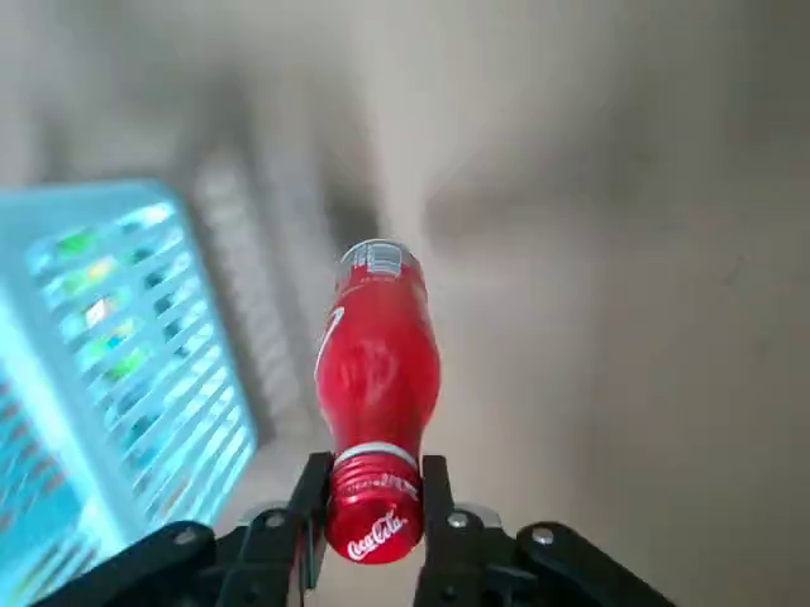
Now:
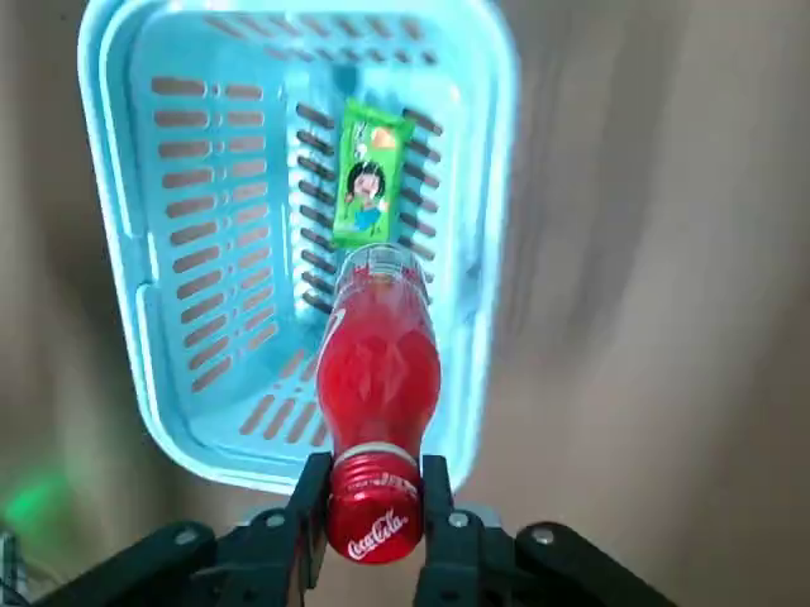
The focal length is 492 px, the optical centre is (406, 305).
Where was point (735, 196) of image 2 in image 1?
[476, 250]
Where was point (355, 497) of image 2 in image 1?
moved
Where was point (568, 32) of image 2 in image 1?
[239, 117]
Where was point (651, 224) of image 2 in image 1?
hidden
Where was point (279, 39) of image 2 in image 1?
out of view
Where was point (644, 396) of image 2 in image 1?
[469, 469]
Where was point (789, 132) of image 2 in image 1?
[502, 172]
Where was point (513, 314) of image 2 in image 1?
[304, 408]
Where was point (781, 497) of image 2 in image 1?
[652, 551]
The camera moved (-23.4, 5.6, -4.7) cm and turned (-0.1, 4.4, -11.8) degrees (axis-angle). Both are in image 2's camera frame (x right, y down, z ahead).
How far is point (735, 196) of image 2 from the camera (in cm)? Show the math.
In image 1: (476, 250)
Lens distortion: small
Corrected for the turn = (476, 250) rotated by (0.1, -4.4, 11.8) degrees = (448, 261)
Shift in x = 448 - 735 = -287 px
Pixels from centre = 448 - 406 = 42 px
Depth = (focal length · move right - pixels from centre · move ahead) / shift = (492 · (-23.4) - 42 · (-4.7)) / (-287) = (-11512.8 - (-197.4)) / (-287) = -11315.4 / (-287) = 39.4 cm
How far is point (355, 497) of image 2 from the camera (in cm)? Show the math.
In image 1: it moved, so can't triangulate
Depth by eye ≈ 13.0 cm
